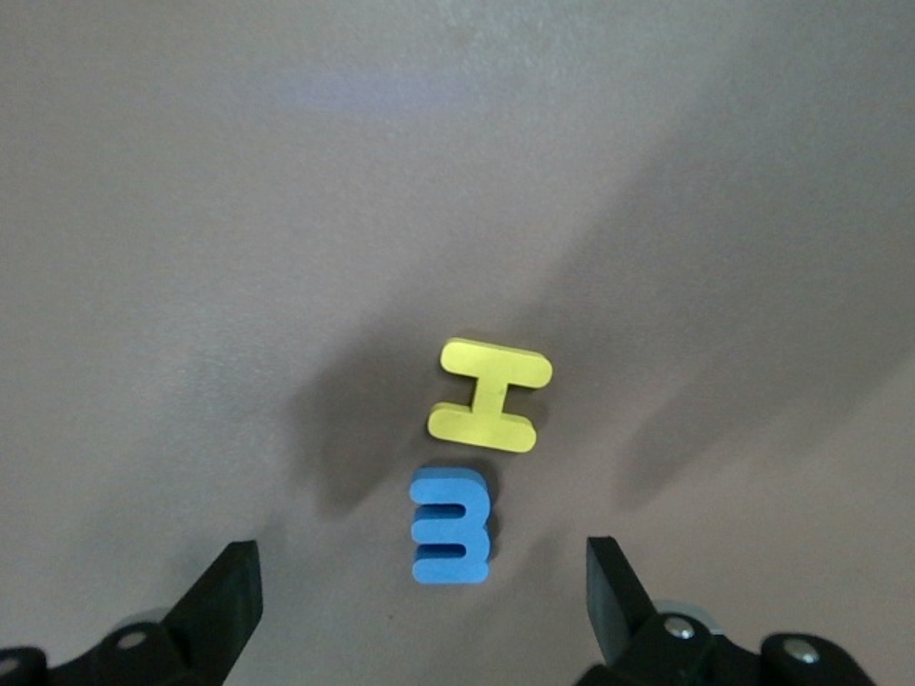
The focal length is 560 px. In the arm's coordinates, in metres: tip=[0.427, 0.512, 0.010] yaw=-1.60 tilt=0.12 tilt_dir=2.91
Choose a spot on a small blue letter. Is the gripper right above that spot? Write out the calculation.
Small blue letter: at (449, 493)
Spot straight below the gripper: (425, 535)
Gap right in the image: about 0.008 m
Gap up in the image: about 0.014 m
Image right, in the arm's axes = (cos(yaw), sin(yaw)) = (cos(-1.60), sin(-1.60)) = (-0.029, -1.000)
Image up, in the arm's axes = (-sin(yaw), cos(yaw)) = (1.000, -0.029)
Move = gap right * image right + gap up * image up = 0.008 * (-0.029, -1.000) + 0.014 * (1.000, -0.029) = (0.014, -0.008) m
Target = tip + move = (0.427, 0.512) + (0.014, -0.008) = (0.441, 0.504) m
Distance to move = sqrt(0.014^2 + (-0.008)^2) = 0.016 m
Lined up (within 0.02 m)? 0.016 < 0.02, so yes
